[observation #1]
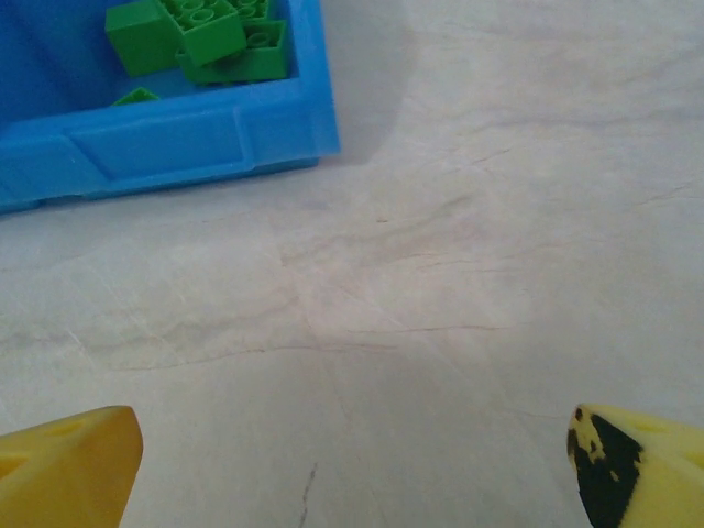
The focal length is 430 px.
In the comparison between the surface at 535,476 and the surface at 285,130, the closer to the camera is the surface at 535,476.
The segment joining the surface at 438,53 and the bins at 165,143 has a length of 18.8 cm.
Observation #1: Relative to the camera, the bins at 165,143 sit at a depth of 18.1 cm.
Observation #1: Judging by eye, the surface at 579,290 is 17.5 cm from the camera.
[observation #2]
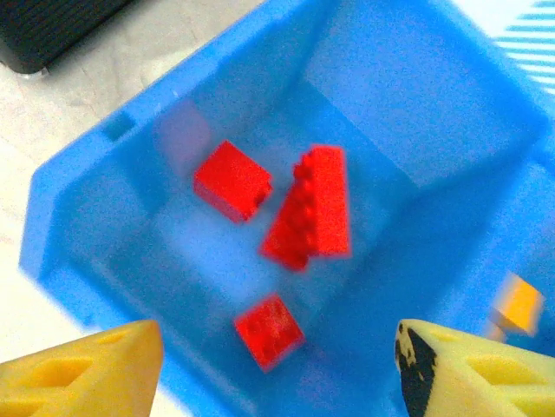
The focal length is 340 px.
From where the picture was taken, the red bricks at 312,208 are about 19.1 cm away.
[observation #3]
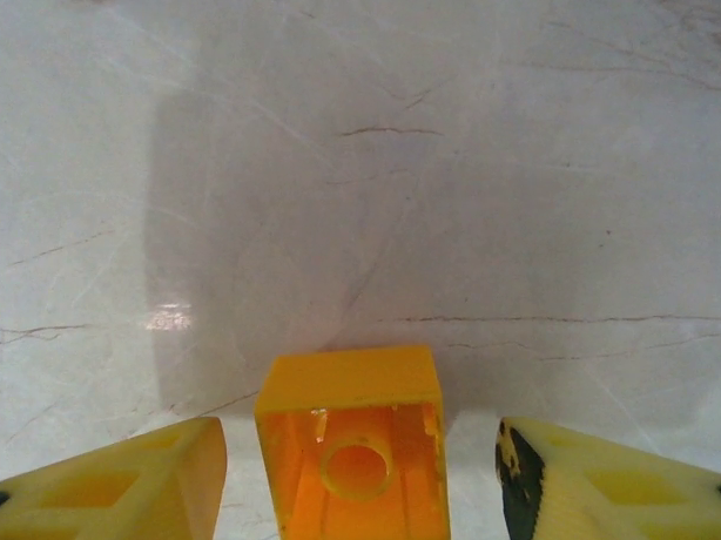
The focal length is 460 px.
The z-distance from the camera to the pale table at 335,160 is 8.7 cm.
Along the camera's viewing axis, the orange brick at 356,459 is 9.3 cm out.
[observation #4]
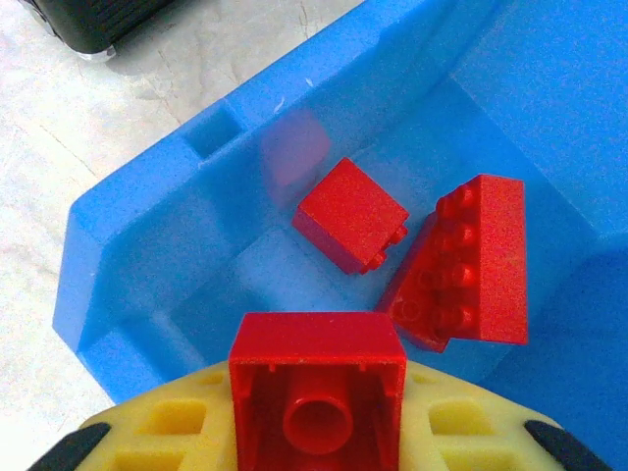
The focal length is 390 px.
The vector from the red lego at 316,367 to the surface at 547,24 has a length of 18.3 cm.
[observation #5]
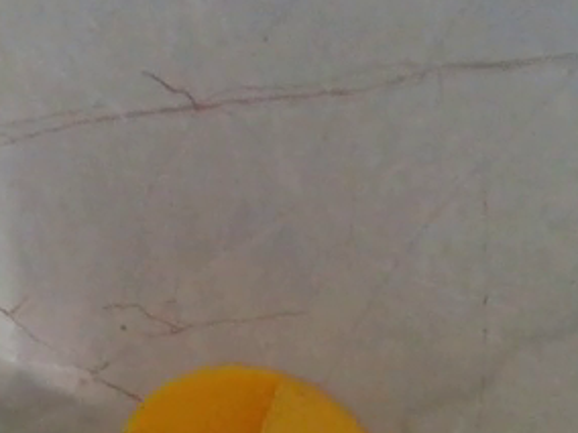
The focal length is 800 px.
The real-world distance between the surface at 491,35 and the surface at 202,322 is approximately 4.8 cm.
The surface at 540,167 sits 9.6 cm from the camera.
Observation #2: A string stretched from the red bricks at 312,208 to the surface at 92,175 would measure 11.2 cm.
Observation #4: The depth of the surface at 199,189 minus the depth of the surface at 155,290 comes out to -4.1 cm.
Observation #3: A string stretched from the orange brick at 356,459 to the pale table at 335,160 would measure 5.9 cm.
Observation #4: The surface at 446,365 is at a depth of 18.9 cm.
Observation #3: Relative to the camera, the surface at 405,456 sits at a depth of 9.3 cm.
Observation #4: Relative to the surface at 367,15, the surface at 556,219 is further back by 12.0 cm.
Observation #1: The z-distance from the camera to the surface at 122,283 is 19.9 cm.
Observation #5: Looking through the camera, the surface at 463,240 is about 9.9 cm away.
